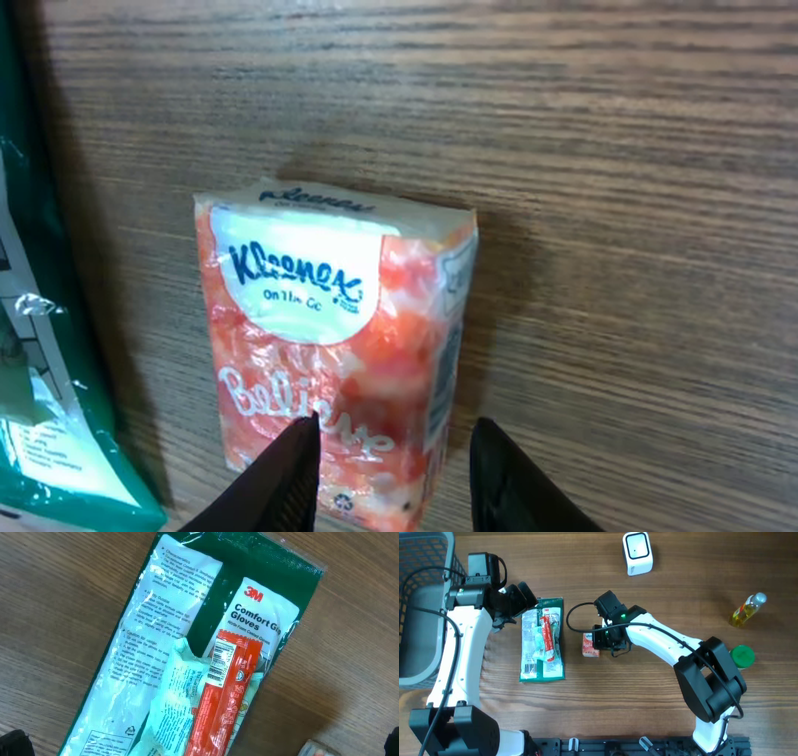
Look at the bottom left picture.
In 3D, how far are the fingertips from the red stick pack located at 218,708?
Distance is 136 millimetres.
